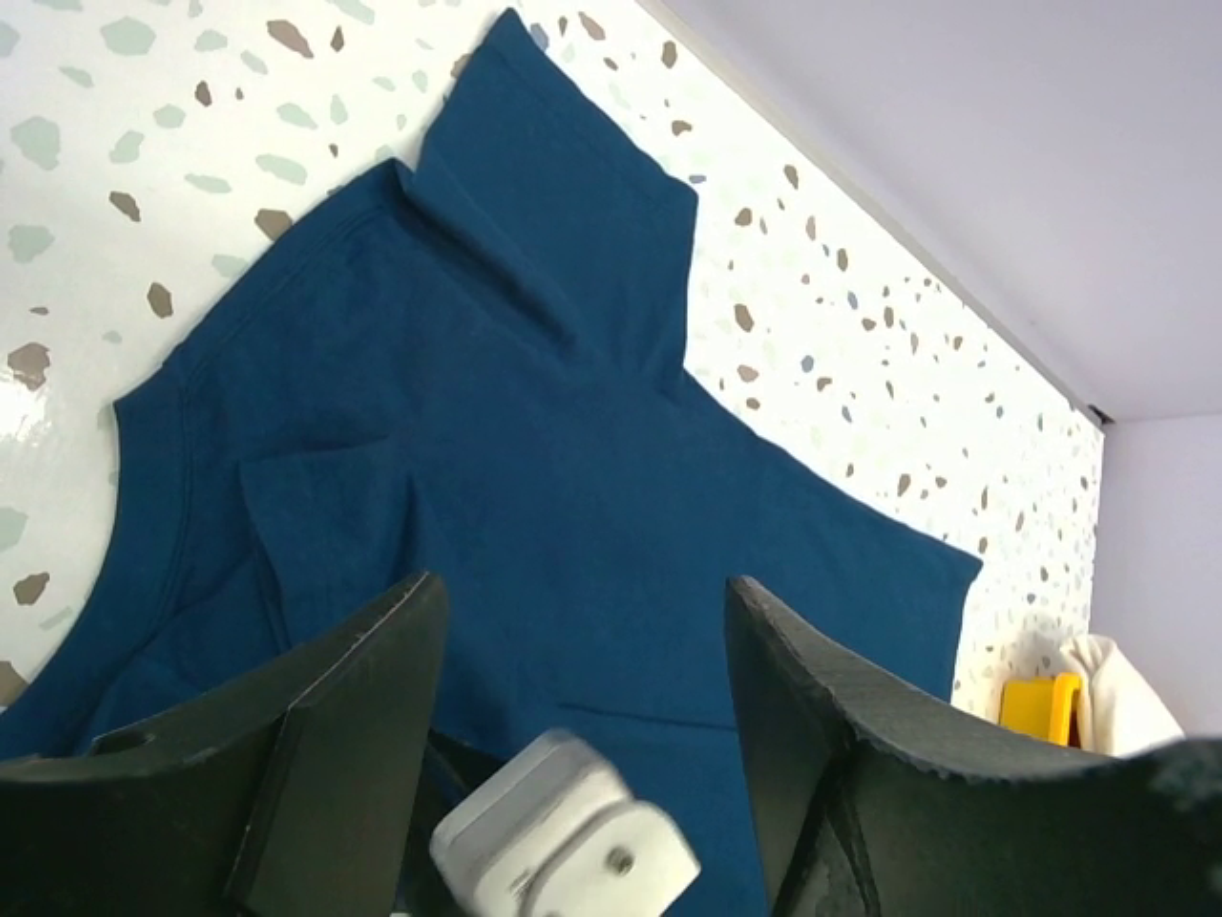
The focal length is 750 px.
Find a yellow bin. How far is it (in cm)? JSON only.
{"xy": [1037, 705], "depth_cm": 66.6}
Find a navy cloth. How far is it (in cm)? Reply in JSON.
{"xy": [443, 386], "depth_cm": 36.4}
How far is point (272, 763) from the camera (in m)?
0.07
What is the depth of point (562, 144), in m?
0.42
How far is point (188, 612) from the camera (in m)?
0.29
